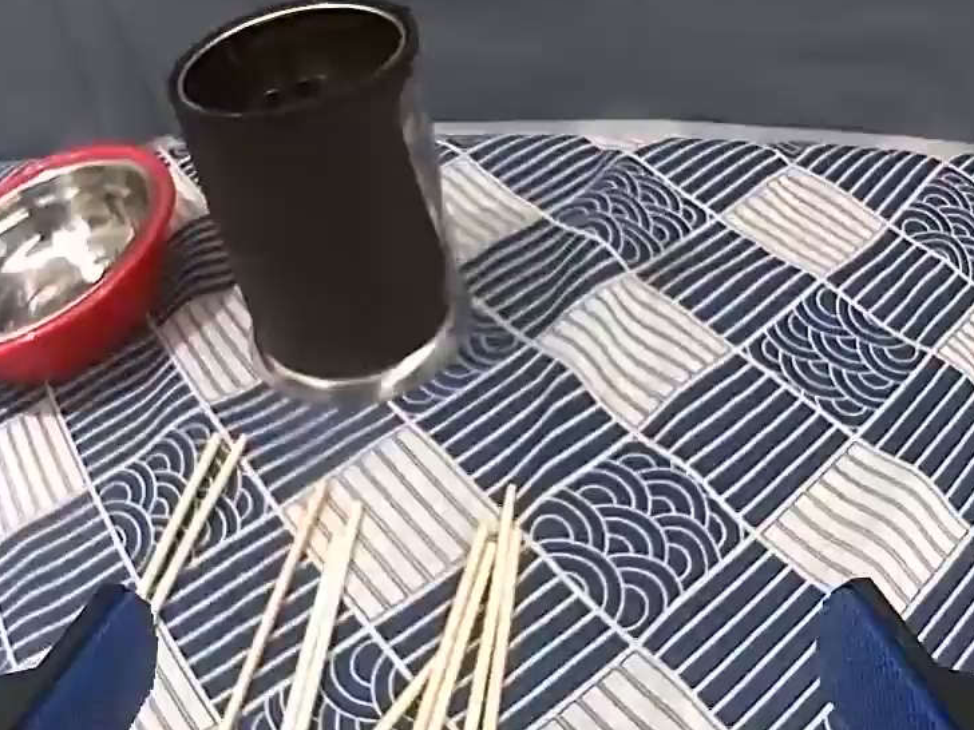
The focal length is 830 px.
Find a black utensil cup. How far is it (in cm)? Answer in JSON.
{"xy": [303, 125], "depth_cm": 29.3}
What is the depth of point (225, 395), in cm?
41.1
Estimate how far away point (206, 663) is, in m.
0.317
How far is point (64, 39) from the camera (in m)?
0.514
